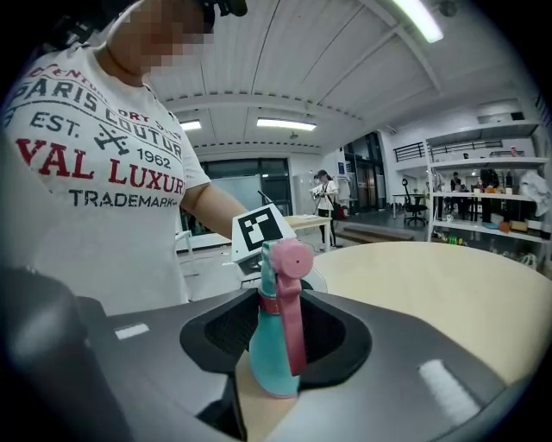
Question: How far back from the lens is the spot at pixel (x=283, y=159)?
(1) 1.0 metres
(2) 4.1 metres
(3) 2.0 metres
(4) 8.5 metres
Answer: (2) 4.1 metres

Question: Give me the range from the camera to the spot at pixel (x=291, y=195).
(1) 18.4 metres
(2) 38.3 metres
(3) 4.2 metres
(4) 8.8 metres
Answer: (3) 4.2 metres

Question: If I drew a straight line from the spot at pixel (x=274, y=183) to the spot at pixel (x=283, y=159), how long would it be?
(1) 0.4 metres
(2) 0.9 metres
Answer: (2) 0.9 metres

Question: How much depth separates the spot at pixel (x=344, y=234) from the spot at pixel (x=264, y=185)?
(1) 0.7 metres
(2) 1.1 metres
Answer: (2) 1.1 metres

